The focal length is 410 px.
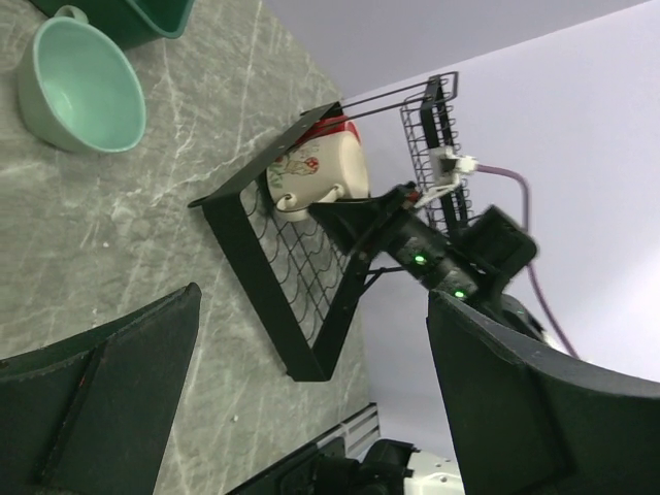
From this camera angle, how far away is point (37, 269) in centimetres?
29.5

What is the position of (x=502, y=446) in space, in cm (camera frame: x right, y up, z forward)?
(3.7, -4.1, 8.5)

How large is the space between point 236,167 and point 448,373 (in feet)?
1.528

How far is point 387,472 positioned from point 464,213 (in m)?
0.356

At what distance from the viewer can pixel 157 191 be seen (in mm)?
407

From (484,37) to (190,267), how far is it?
0.736 metres

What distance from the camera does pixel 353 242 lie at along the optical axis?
0.462m

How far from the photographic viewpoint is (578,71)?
30.29 inches

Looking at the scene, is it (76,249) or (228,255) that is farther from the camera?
(228,255)

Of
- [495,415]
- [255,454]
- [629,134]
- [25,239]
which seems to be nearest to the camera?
[495,415]

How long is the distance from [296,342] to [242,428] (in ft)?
0.380

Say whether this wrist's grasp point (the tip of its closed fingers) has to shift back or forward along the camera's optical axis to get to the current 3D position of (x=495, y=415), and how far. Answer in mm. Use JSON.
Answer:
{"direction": "back", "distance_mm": 61}

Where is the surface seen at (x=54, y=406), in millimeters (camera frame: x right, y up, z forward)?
(-49, -28, 72)

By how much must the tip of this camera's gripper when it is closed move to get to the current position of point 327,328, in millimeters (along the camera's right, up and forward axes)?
(4, -104, 481)

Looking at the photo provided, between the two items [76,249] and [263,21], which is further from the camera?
[263,21]

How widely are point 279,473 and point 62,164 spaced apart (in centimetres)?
43.5

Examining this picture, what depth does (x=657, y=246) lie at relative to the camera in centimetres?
68.7

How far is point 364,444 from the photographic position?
777 millimetres

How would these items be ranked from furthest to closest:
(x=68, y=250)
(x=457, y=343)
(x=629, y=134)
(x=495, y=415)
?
1. (x=629, y=134)
2. (x=68, y=250)
3. (x=457, y=343)
4. (x=495, y=415)

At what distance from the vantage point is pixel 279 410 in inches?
21.43

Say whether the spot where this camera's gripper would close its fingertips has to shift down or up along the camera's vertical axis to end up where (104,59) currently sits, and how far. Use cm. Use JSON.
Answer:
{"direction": "up", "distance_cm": 16.8}

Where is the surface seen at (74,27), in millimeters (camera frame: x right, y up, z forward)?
(-182, 159, 286)

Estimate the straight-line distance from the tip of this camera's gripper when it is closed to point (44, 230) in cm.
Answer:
26.2

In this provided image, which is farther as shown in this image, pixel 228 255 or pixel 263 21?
pixel 263 21

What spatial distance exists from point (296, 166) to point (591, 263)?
0.573 metres

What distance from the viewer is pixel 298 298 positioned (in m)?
0.590

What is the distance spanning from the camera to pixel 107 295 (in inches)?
13.47
